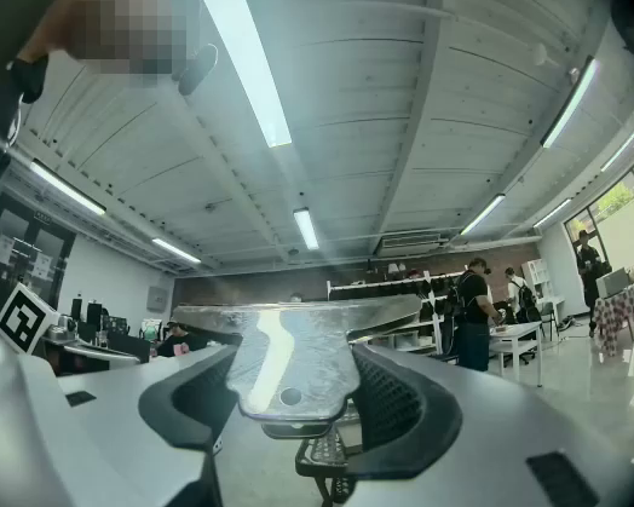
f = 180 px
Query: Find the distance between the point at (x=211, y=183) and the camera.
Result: Approx. 79.2 inches.
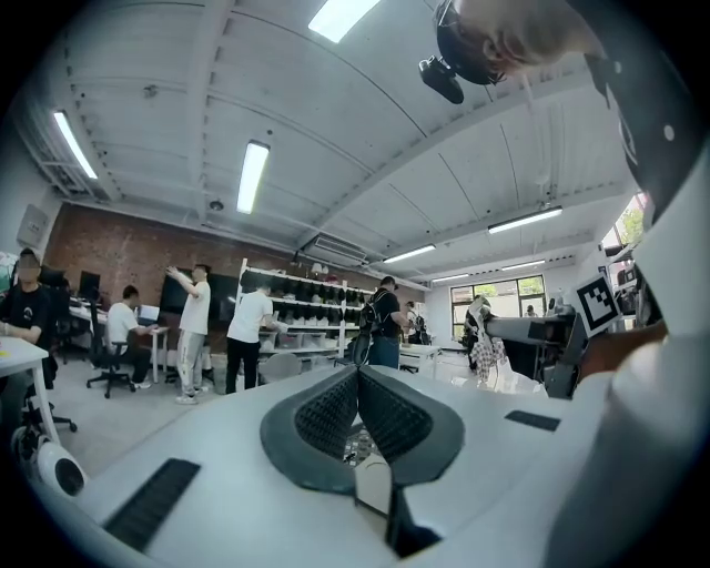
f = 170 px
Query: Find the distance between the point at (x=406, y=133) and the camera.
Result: Approx. 49.9 inches.
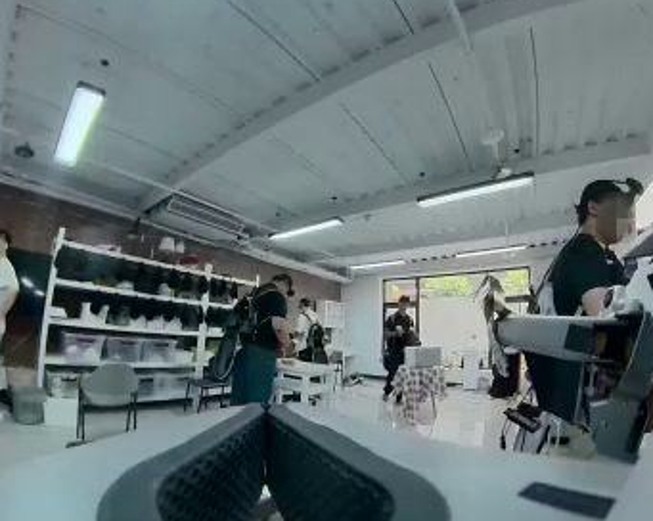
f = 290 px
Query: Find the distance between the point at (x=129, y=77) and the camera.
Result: Approx. 63.3 inches.
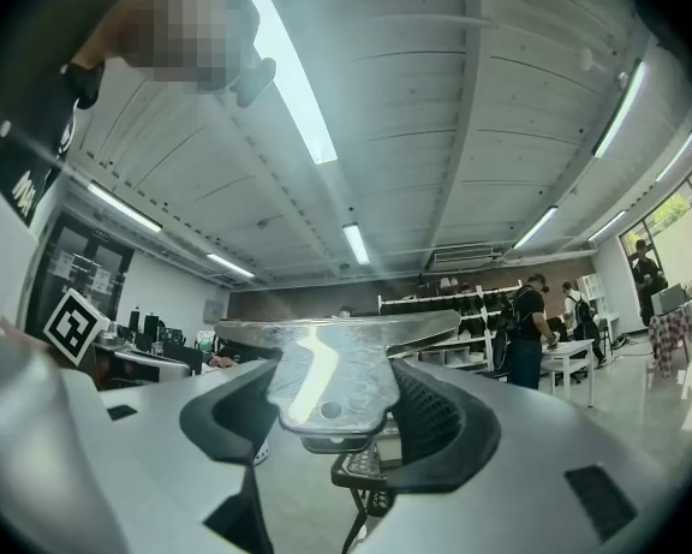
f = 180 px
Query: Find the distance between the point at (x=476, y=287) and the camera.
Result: Approx. 122.4 inches.
